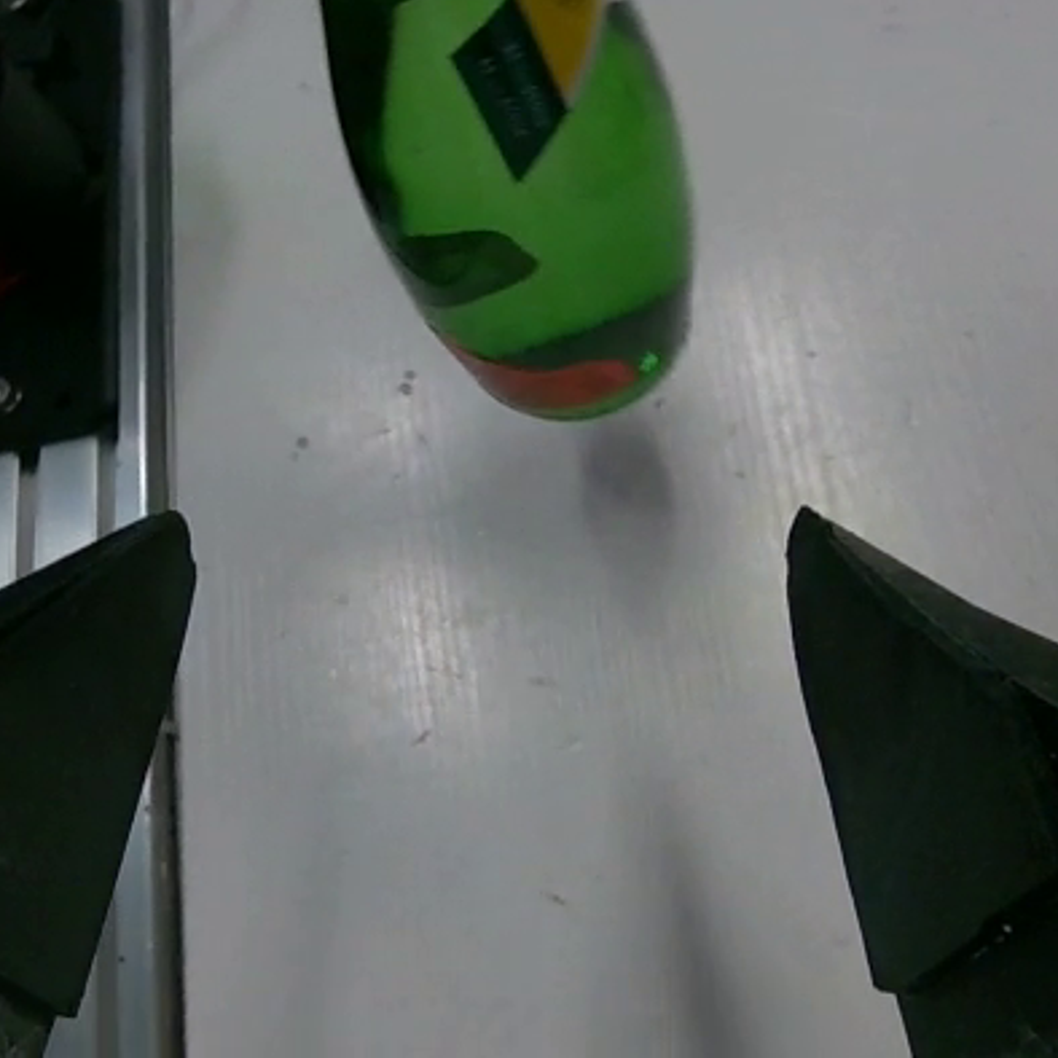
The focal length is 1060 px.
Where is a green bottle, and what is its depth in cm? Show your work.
Position in the image: (503, 98)
Endpoints: (339, 116), (648, 45)
Apparent size = sqrt((648 - 339)**2 + (116 - 45)**2) = 317 px
True size ~ 5.9 cm
Depth = focal length * true size / apparent size = 1060 * 5.9 / 317 = 19.7 cm
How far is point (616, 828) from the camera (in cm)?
29.6
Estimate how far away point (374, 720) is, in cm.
31.8
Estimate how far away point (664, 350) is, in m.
0.250
